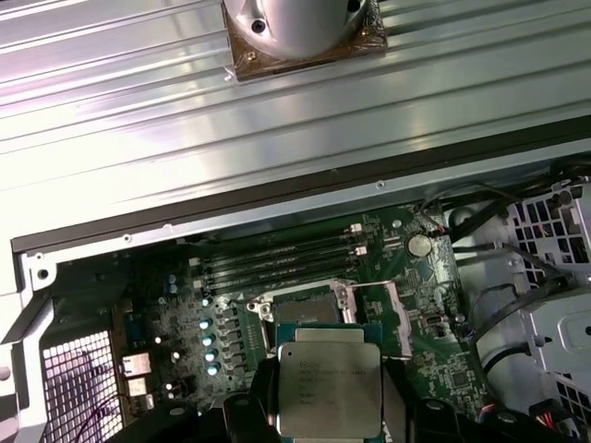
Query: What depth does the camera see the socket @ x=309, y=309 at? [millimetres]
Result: The socket @ x=309, y=309 has a depth from the camera of 330 millimeters.
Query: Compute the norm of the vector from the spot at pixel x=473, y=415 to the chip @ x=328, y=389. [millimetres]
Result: The segment joining the spot at pixel x=473, y=415 and the chip @ x=328, y=389 has a length of 246 millimeters.
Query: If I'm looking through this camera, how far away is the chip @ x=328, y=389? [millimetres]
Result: The photo places the chip @ x=328, y=389 at a depth of 144 millimeters.
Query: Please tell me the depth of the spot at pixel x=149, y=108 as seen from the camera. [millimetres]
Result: The photo places the spot at pixel x=149, y=108 at a depth of 383 millimeters.
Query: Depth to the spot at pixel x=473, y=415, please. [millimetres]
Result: Relative to the camera, the spot at pixel x=473, y=415 sits at a depth of 317 millimeters.
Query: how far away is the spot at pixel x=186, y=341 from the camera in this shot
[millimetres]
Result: Along the camera's viewing axis, the spot at pixel x=186, y=341 is 336 millimeters out.
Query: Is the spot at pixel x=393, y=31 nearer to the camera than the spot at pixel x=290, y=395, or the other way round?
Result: Comparing the spot at pixel x=290, y=395 with the spot at pixel x=393, y=31, the nearer to the camera is the spot at pixel x=290, y=395.
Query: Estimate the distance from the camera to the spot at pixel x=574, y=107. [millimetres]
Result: From where the picture was taken, the spot at pixel x=574, y=107 is about 355 millimeters away.
